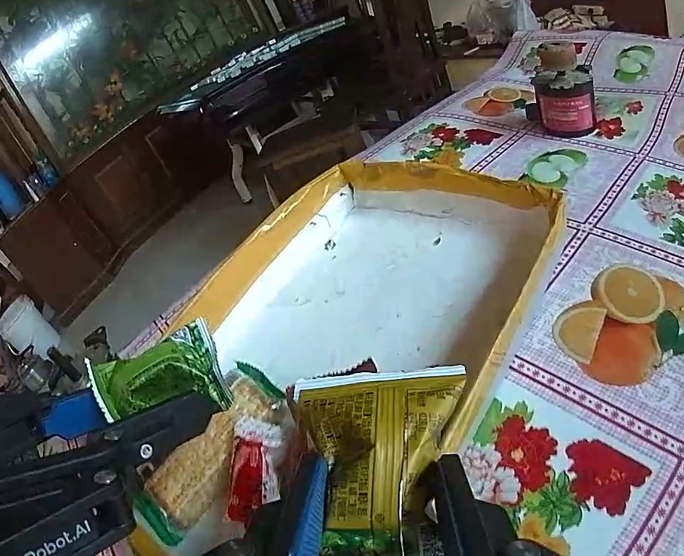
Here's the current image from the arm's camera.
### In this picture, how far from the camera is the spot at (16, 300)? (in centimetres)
Maybe 213.4 cm.

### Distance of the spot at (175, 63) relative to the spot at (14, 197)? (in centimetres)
Estimated: 133.4 cm.

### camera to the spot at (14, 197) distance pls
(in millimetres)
Around 2105 mm.

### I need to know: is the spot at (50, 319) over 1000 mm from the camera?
Yes

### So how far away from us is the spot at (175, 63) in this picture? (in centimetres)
I'd estimate 263.7 cm.

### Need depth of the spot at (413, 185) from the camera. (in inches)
The camera is 12.8 in from the spot at (413, 185).

